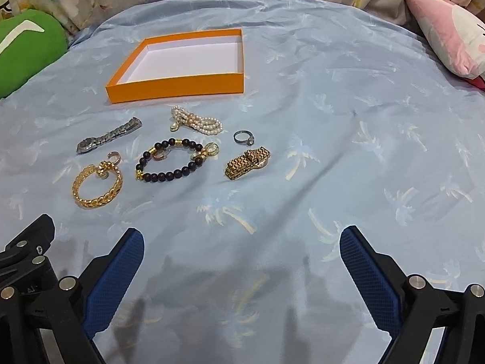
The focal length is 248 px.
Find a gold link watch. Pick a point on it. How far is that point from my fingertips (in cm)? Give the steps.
Where the fingertips would meet: at (244, 230), depth ≈ 12.9 cm
Gold link watch: at (248, 164), depth ≈ 23.5 cm
Forward = object depth - fingertip depth = 23.5 - 12.9 = 10.6 cm
Right of the fingertips ≈ 0.5 cm
Down from the fingertips ≈ -3.5 cm
Straight-line distance = √(forward² + right² + down²) = √(10.6² + 0.5² + (-3.5)²) = 11.2 cm
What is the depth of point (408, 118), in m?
0.30
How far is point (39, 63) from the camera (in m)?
0.48
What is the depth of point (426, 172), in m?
0.23
